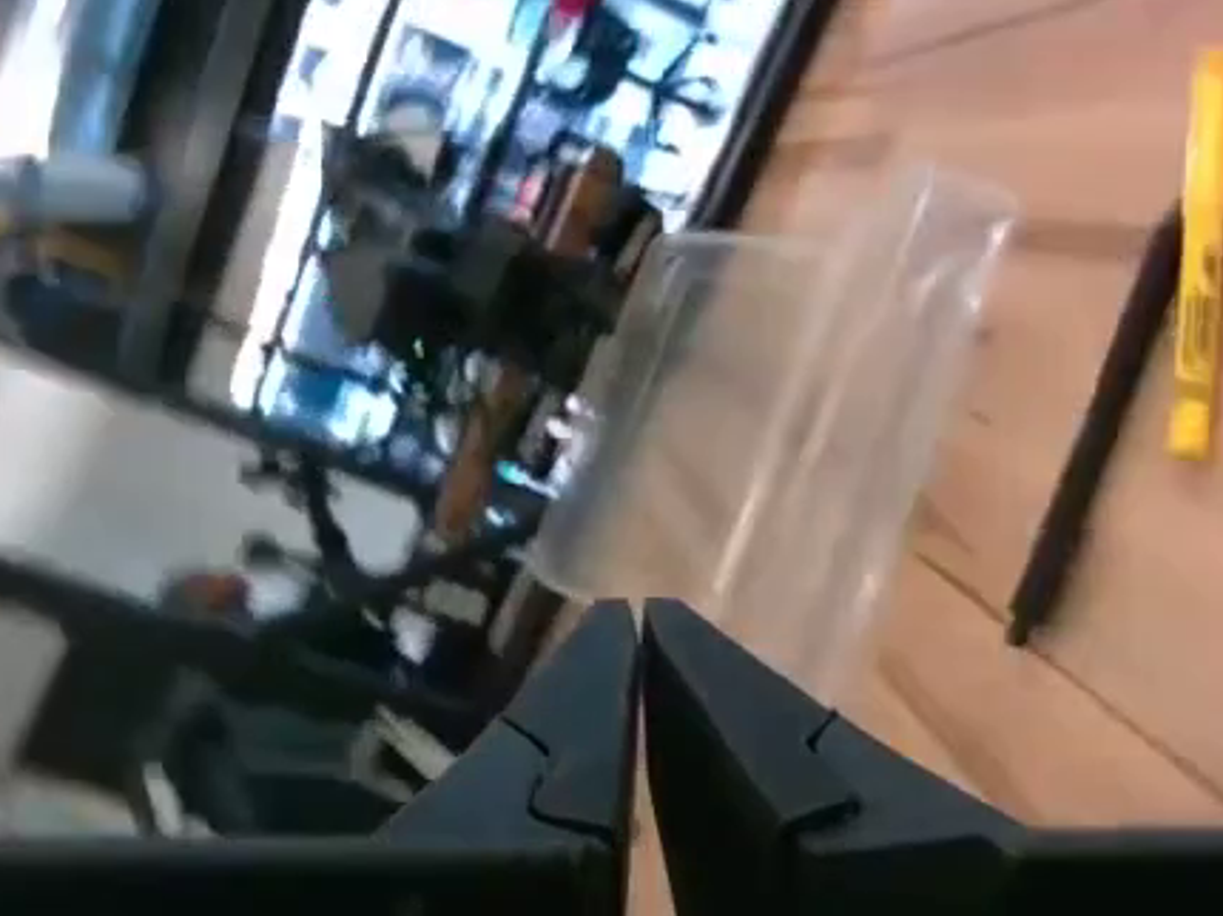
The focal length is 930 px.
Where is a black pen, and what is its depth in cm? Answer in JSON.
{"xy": [1156, 283], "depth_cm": 27.4}
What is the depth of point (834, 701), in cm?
36.8
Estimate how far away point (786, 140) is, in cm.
66.2
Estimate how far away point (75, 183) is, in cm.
357.5
